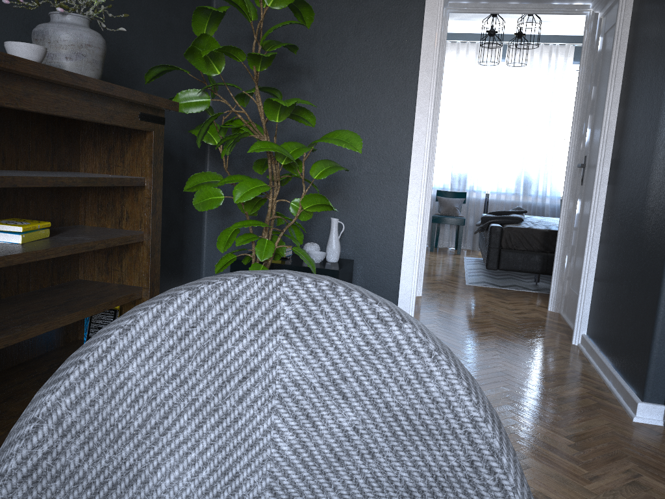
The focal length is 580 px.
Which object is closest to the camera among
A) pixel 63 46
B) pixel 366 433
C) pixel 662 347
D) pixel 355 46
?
pixel 366 433

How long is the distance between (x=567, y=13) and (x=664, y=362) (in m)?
2.84

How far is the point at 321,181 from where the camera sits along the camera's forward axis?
12.2 ft

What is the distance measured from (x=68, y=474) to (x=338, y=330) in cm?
28

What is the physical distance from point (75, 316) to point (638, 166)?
8.46 ft

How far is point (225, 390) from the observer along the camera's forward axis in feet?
1.92

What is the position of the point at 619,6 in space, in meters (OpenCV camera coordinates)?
(1.61, -1.41, 3.22)

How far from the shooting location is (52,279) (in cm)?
242

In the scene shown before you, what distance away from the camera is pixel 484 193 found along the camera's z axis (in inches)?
311

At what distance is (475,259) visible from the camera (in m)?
7.07

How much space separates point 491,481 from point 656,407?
87.8 inches

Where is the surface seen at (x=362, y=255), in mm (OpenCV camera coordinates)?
(195, -24, 3718)

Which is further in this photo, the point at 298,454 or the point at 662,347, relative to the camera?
the point at 662,347

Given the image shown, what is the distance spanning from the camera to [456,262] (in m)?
6.73

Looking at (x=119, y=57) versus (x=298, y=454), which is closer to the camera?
(x=298, y=454)

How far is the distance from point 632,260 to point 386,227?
1.44m

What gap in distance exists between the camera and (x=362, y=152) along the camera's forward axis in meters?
3.63

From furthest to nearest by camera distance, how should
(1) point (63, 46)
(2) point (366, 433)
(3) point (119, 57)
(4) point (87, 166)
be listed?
(3) point (119, 57), (4) point (87, 166), (1) point (63, 46), (2) point (366, 433)

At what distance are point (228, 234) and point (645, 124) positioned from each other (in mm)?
2079

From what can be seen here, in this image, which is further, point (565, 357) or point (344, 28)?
point (344, 28)

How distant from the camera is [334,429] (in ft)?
1.93

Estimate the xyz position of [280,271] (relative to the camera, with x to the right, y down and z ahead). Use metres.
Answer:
(-0.06, 0.01, 0.63)

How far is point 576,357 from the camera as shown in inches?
128
